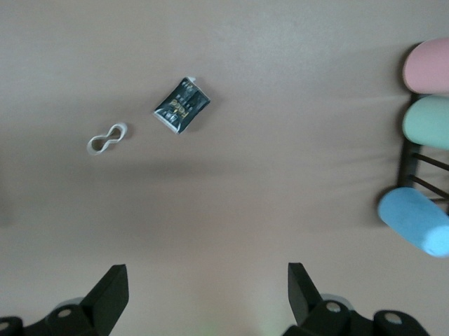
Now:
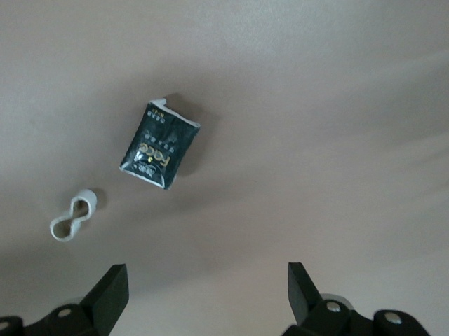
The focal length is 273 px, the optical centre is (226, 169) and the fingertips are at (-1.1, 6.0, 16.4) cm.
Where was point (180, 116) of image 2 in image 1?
[201, 90]
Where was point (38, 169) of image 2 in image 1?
[97, 99]
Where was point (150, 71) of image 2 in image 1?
[191, 59]
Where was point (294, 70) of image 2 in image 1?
[275, 84]
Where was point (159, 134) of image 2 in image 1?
[185, 97]
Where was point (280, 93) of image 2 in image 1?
[264, 96]
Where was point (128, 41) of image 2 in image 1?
[183, 38]
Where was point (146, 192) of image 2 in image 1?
[162, 134]
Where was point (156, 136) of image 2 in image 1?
[183, 98]
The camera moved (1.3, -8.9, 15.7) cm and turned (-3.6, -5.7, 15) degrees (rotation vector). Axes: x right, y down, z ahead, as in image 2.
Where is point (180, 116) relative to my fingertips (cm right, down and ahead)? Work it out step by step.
In image 1: (201, 90)
Lens distortion: small
Without the rotation = (201, 90) rotated by (3.6, 5.7, -15) degrees = (206, 78)
Parallax in y = 78 - 116 = -38 px
Pixels from centre = 78 - 169 = -91 px
Depth = (focal length · move down - pixels from centre · move ahead) / parallax = (273 · (-8.9) - (-91) · 15.7) / (-38) = (-2429.7 - (-1428.7)) / (-38) = -1001 / (-38) = 26.3 cm
Right of the camera = (x - centre x) · depth / focal length = (180 - 226) · 26.3 / 273 = -4.4 cm
Down from the camera = (y - centre y) · depth / focal length = (116 - 169) · 26.3 / 273 = -5.1 cm
Offset = (right, down, depth) - fingertips = (-4.4, -5.1, 26.3) - (-1.1, 6.0, 16.4) = (-3.3, -11.1, 9.9) cm
Would closing now pinch that exact spot? no
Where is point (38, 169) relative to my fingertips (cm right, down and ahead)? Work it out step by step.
In image 1: (97, 99)
Lens distortion: small
Without the rotation = (97, 99) rotated by (3.6, 5.7, -15) degrees = (112, 116)
Parallax in x = 112 - 38 = 74 px
Pixels from centre = 112 - 226 = -114 px
Depth = (focal length · move right - pixels from centre · move ahead) / parallax = (273 · 1.3 - (-114) · 15.7) / 74 = (354.9 - (-1789.8)) / 74 = 2144.7 / 74 = 29.0 cm
Right of the camera ≈ -20.2 cm
Down from the camera ≈ 0.0 cm
Offset = (right, down, depth) - fingertips = (-20.2, 0.0, 29.0) - (-1.1, 6.0, 16.4) = (-19.1, -6.0, 12.6) cm
Would closing now pinch that exact spot? no
